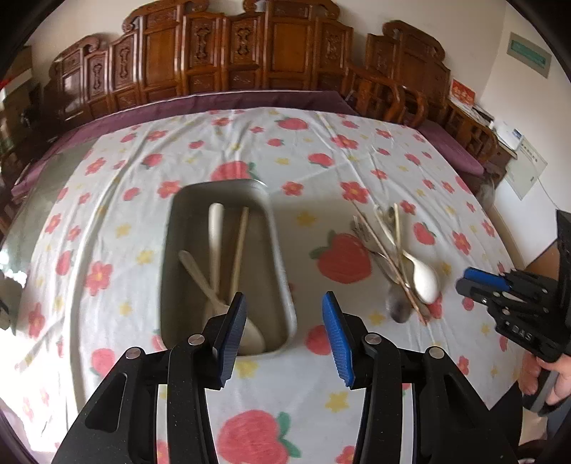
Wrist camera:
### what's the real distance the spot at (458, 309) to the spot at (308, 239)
~10.3 in

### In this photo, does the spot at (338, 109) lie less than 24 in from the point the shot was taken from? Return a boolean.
false

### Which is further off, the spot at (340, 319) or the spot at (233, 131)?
the spot at (233, 131)

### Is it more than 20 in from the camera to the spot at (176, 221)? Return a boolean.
false

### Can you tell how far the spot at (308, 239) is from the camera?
~11.6 in

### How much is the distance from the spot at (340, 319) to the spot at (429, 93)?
~66.2 in

